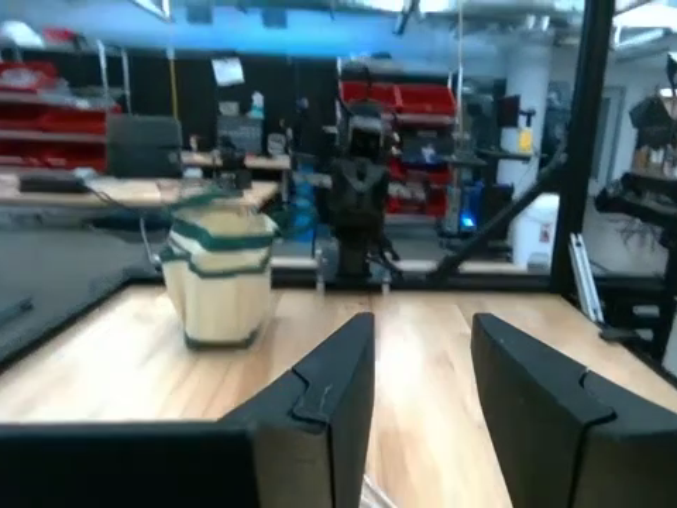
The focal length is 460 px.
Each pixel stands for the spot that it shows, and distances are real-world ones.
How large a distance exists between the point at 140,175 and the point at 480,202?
276.3cm

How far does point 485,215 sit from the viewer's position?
404.6 centimetres

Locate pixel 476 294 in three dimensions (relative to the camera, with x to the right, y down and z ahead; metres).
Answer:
(0.236, 0.069, 0.762)

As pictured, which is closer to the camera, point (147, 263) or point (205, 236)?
point (205, 236)

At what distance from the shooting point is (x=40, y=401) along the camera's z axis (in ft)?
1.49

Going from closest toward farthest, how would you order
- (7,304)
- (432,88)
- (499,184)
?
(7,304)
(499,184)
(432,88)

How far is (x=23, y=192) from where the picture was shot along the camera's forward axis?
6.811 feet

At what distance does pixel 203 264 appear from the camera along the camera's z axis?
20.09 inches

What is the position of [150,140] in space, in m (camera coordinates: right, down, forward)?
(-1.267, -0.771, 3.236)

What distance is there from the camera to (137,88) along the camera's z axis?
15.831ft

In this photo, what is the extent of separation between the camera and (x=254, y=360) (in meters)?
0.53

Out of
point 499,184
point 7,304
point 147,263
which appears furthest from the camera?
point 499,184

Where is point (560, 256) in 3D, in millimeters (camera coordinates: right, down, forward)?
(382, 4, 749)

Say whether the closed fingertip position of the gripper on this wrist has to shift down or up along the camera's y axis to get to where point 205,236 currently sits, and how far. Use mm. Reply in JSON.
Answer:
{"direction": "up", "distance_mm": 39}

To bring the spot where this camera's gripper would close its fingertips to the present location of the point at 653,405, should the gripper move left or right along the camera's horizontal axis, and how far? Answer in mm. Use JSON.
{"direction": "right", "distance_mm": 23}

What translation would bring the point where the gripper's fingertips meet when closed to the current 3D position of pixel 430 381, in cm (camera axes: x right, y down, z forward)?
(7.9, 11.8, 37.9)

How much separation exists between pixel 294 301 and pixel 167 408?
0.978 ft

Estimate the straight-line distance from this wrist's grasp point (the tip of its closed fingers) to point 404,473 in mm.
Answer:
292

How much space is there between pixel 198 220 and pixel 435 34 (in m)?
5.01

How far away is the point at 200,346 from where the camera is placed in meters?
0.56

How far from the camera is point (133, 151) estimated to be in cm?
318.1

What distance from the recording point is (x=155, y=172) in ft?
10.44

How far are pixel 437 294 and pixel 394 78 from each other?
4.41 m

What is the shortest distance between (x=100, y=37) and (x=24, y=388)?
5.44 meters

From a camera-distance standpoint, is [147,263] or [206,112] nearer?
[147,263]

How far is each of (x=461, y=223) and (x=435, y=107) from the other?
1.17 metres

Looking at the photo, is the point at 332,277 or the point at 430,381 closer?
the point at 430,381
